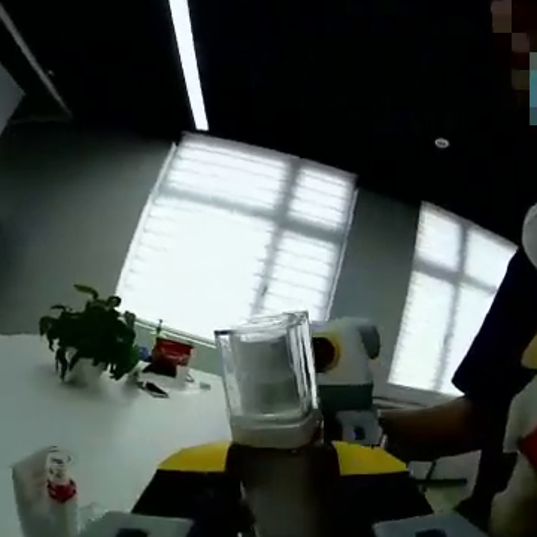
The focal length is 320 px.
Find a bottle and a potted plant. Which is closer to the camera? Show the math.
Bottle: pixel (269, 391), depth ~ 8.9 cm
Potted plant: pixel (90, 334), depth ~ 87.8 cm
Compare the depths: 8.9 < 87.8
Answer: bottle
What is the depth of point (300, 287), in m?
2.669
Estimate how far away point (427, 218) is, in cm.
284.9
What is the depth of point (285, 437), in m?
0.089
